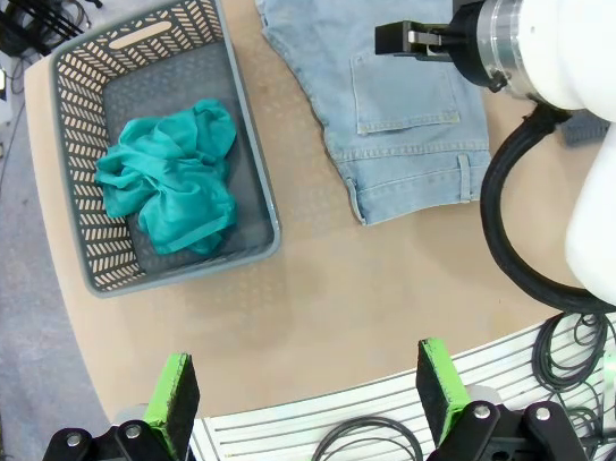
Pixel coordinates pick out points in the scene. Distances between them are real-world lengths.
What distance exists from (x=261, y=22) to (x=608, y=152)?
0.462 metres

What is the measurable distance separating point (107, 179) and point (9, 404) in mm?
1750

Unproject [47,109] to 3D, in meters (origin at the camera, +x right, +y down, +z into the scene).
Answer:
(-0.402, -0.187, 0.524)

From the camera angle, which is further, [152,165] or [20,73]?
[20,73]

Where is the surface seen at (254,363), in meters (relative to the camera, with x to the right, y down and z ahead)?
(-0.070, 0.177, 0.525)

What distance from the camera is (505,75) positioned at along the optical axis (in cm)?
23.5

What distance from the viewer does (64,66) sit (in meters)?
0.414

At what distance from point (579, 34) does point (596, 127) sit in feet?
1.177

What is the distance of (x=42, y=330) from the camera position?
1.392 metres

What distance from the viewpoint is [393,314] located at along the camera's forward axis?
20.32 inches

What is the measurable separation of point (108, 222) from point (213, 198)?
0.154 meters

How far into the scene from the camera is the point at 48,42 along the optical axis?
1.377 metres

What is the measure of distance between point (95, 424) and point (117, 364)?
1.200 m

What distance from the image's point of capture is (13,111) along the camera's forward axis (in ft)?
4.582

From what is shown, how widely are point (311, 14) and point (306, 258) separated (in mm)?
318

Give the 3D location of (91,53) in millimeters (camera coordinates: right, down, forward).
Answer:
(-269, -221, 429)

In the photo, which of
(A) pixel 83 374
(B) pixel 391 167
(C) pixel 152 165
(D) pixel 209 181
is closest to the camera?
(C) pixel 152 165

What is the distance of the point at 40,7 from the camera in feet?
3.124

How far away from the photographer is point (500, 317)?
511 millimetres

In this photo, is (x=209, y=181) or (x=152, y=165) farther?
(x=209, y=181)

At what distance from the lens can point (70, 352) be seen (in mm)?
1387

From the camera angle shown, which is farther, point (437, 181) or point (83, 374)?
point (83, 374)

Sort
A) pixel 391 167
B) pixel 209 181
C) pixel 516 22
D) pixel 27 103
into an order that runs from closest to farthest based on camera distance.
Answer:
pixel 516 22 < pixel 209 181 < pixel 391 167 < pixel 27 103
